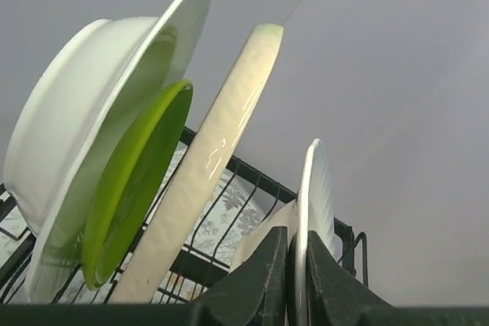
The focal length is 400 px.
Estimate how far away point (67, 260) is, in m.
0.204
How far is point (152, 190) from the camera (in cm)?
32.7
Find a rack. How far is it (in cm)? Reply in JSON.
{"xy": [197, 268], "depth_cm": 50.6}
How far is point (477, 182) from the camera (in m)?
0.544
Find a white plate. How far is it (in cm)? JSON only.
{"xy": [197, 176], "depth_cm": 15.8}
